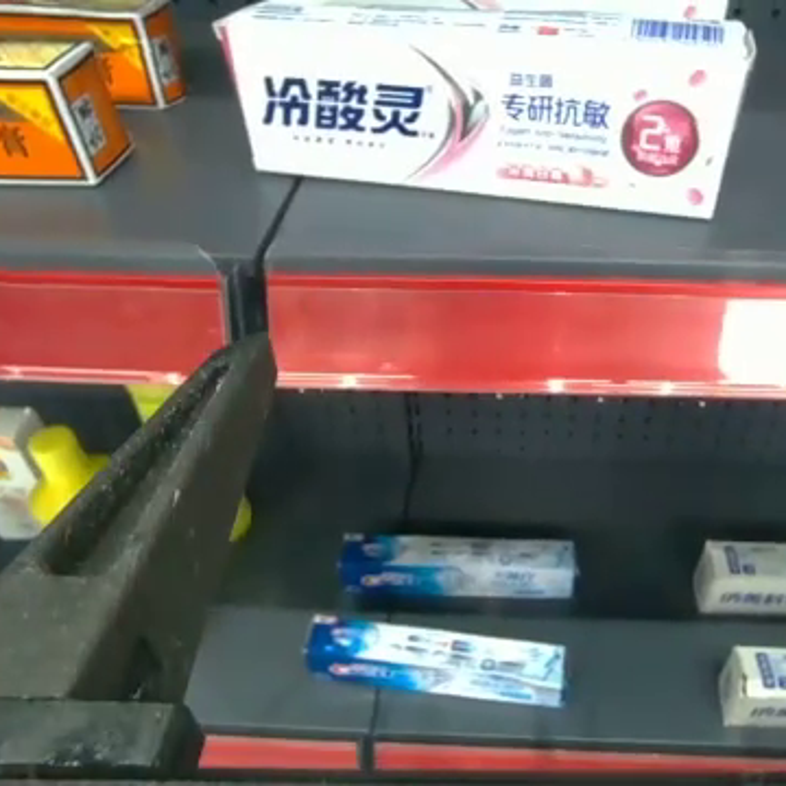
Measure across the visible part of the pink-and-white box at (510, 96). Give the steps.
Actual size ≈ 18.6 cm
Endpoints: (230, 66), (733, 121)
Size in pixels = sqrt((733 - 230)^2 + (121 - 66)^2) = 506 px
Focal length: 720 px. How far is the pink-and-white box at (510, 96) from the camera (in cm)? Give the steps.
Depth = focal length * actual size / size in pixels = 720 * 18.6 / 506 = 26.5 cm
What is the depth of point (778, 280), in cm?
24.7
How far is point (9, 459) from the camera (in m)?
0.558
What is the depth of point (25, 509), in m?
0.598
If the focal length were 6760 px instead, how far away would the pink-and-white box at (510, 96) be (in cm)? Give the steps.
Depth = focal length * actual size / size in pixels = 6760 * 18.6 / 506 = 248.5 cm
